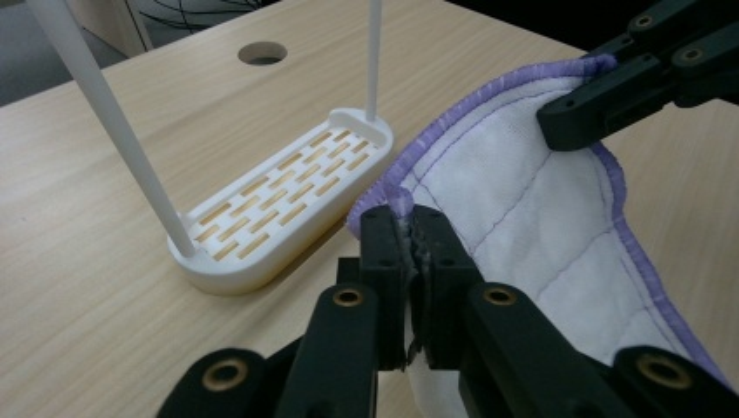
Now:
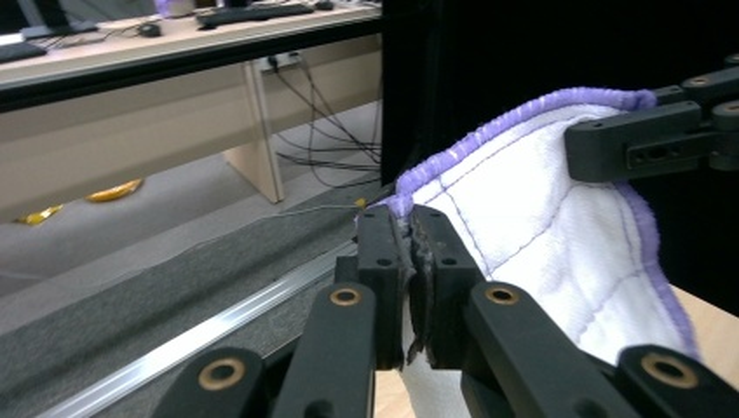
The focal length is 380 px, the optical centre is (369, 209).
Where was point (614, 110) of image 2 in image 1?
moved
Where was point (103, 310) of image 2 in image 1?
out of view
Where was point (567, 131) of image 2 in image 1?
moved
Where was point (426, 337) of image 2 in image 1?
on the gripper
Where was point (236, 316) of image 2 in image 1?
hidden
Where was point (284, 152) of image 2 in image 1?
[153, 13]
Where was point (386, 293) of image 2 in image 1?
on the gripper
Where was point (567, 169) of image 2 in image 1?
moved
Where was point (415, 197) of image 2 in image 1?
moved
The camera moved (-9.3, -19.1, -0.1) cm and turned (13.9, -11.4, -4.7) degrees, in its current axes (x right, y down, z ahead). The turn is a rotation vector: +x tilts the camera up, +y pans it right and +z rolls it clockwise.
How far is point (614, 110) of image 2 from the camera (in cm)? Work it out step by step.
In image 1: it moved, so can't triangulate
Depth by eye: about 14.2 cm
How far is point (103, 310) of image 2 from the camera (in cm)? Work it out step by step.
In image 1: out of view, so can't triangulate
Depth by eye: about 124.5 cm
